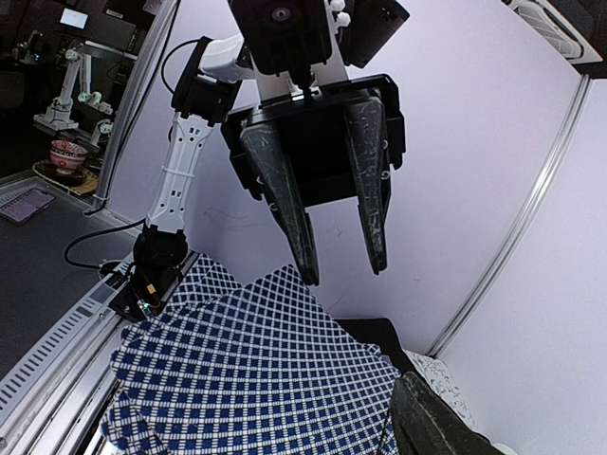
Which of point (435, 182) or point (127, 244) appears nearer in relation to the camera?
point (127, 244)

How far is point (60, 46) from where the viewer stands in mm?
2836

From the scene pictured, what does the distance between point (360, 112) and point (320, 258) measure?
0.655m

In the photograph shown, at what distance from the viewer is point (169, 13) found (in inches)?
22.39

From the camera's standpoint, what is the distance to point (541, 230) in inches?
26.82

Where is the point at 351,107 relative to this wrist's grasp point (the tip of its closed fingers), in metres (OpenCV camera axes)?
(0.021, -0.110, 0.055)

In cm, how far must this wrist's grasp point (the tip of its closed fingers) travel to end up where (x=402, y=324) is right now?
83.9

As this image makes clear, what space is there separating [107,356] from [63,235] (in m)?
0.333

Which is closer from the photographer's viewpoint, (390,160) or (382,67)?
(390,160)

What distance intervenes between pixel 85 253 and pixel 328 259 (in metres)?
0.558

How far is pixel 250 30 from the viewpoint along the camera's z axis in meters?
0.112

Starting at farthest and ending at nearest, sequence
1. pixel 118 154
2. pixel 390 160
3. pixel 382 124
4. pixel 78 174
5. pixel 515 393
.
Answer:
pixel 78 174 > pixel 118 154 > pixel 515 393 > pixel 390 160 > pixel 382 124

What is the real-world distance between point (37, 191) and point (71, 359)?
518 mm

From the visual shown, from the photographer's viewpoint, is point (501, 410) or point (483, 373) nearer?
point (501, 410)

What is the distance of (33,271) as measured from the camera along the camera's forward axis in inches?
16.94

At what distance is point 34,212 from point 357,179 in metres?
0.753

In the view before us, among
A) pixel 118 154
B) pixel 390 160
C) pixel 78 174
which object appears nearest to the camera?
pixel 390 160

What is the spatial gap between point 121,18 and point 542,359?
129.1cm

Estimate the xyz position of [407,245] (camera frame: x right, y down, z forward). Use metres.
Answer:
(0.255, 0.050, 0.780)

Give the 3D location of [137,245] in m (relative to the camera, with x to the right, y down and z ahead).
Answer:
(-0.292, 0.035, 0.510)

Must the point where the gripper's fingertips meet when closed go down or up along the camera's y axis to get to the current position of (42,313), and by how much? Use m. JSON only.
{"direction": "down", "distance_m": 0.084}

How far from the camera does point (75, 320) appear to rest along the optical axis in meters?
0.407

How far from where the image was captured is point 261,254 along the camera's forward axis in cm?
78.2

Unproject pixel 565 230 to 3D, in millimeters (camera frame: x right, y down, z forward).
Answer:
(625, 12, 600)

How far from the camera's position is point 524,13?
4.879 feet

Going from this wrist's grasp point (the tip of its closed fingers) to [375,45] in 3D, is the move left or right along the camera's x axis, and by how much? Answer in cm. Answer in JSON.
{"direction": "right", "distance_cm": 4.9}

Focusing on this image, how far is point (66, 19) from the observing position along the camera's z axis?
269.7cm
